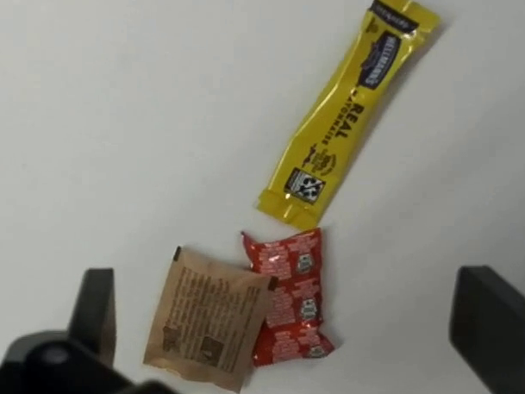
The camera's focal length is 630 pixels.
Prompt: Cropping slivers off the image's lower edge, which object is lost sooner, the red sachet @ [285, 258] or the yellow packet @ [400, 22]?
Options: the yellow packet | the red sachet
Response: the red sachet

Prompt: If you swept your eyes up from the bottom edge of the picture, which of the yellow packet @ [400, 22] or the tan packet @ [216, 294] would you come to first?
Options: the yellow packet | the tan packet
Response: the tan packet

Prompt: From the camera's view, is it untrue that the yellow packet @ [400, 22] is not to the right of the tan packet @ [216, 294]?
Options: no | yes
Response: yes

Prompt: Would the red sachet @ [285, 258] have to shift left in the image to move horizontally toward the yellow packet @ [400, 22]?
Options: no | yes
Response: no

